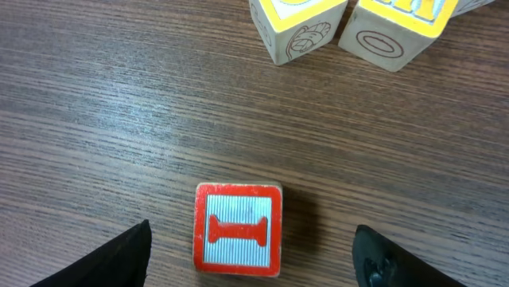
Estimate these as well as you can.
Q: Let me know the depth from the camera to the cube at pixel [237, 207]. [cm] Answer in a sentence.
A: The camera is 8.7 centimetres from the cube at pixel [237, 207].
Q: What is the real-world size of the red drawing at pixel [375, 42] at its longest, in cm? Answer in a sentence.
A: My estimate is 1.9 centimetres.
